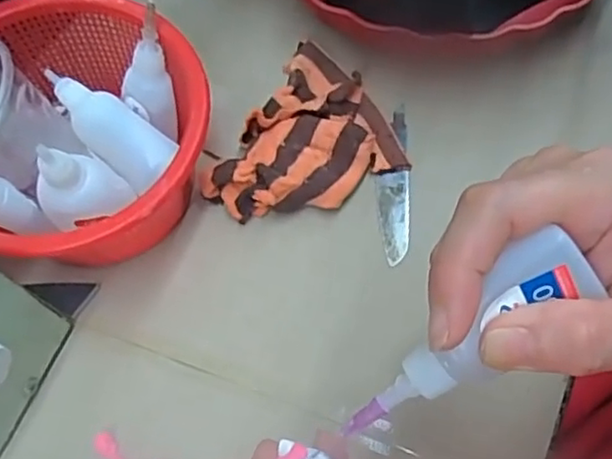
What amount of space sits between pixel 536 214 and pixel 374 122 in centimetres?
24.4

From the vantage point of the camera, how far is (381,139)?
0.407 metres

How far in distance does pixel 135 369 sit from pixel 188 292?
0.171 ft

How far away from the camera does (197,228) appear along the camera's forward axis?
1.297 ft

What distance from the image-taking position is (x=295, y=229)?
389 mm

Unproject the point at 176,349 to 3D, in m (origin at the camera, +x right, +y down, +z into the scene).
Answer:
(-0.070, 0.067, 0.360)

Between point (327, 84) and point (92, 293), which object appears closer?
point (92, 293)

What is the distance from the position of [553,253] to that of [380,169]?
0.227m

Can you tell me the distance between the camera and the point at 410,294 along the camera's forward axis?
1.200ft

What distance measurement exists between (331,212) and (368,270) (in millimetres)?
42

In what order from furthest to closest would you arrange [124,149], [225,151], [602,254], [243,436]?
1. [225,151]
2. [124,149]
3. [243,436]
4. [602,254]

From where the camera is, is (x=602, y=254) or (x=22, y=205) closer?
(x=602, y=254)

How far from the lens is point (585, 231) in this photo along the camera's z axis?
0.180 m

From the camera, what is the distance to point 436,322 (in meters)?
0.177

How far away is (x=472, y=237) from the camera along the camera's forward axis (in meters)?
0.177

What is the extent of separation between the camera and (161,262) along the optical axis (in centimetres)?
38.7

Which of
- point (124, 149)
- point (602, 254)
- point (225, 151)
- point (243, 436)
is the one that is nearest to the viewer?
point (602, 254)

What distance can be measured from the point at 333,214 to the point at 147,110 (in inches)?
4.60

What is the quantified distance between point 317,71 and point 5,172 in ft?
0.624

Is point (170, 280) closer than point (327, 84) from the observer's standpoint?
Yes

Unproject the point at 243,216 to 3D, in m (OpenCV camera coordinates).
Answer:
(-0.035, -0.006, 0.390)

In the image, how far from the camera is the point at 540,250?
179 mm

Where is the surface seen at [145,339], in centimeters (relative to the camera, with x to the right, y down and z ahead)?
(-8.7, 6.2, 36.1)
